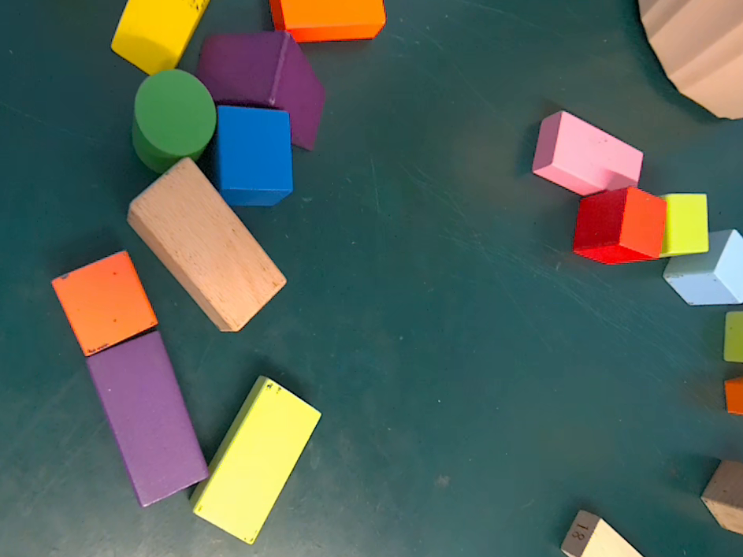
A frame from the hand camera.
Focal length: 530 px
Horizontal direction for moving the red-orange block at 619,226 to the purple brick at 131,367? (left/right) Answer: Left
Moving the red-orange block at 619,226 horizontally to reach the plain wooden block at 183,220: right or left? Answer: Left
Is the plain wooden block at 183,220 narrow enough for fingers limited to a 5 centimetres opening? Answer: Yes
